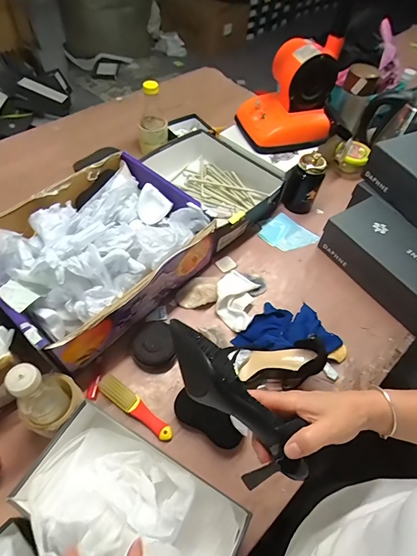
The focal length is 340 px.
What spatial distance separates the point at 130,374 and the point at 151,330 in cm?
9.3

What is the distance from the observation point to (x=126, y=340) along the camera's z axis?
67.0 centimetres

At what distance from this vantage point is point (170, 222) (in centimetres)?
69.9

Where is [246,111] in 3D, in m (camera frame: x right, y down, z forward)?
(0.098, -0.433, 0.875)

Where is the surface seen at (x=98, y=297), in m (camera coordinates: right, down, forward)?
(-0.186, 0.032, 0.571)

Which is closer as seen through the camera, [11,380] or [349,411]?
[349,411]

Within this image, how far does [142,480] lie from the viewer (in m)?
0.49

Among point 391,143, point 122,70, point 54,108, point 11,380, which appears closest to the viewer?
point 11,380

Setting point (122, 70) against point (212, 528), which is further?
point (122, 70)

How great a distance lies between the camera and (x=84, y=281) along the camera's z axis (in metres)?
0.64

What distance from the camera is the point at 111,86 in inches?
93.24

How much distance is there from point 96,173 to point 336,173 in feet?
2.25

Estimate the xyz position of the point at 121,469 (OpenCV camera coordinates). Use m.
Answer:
(-0.130, 0.285, 0.502)

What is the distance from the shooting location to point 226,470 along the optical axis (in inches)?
22.02

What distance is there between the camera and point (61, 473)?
1.629 ft

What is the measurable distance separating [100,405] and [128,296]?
0.696ft

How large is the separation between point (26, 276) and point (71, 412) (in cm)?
25.0

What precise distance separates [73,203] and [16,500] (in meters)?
0.55

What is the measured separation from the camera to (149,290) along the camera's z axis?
63.2cm

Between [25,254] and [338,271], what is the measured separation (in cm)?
67.6

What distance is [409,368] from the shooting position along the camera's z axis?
3.421 feet

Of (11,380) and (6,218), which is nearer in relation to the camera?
(11,380)

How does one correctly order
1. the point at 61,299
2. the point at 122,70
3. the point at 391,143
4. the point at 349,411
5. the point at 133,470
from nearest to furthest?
1. the point at 349,411
2. the point at 133,470
3. the point at 61,299
4. the point at 391,143
5. the point at 122,70
